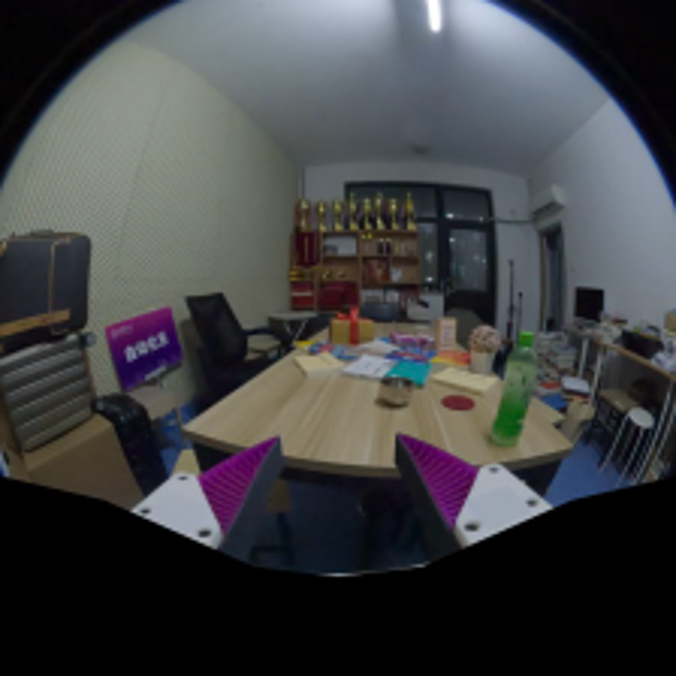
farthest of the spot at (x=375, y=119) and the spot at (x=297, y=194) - the spot at (x=297, y=194)
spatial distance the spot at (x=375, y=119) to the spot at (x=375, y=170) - 1.1m
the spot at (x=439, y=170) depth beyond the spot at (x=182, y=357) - 1.7m
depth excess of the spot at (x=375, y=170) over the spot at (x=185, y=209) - 1.8m
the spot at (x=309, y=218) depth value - 3.5m
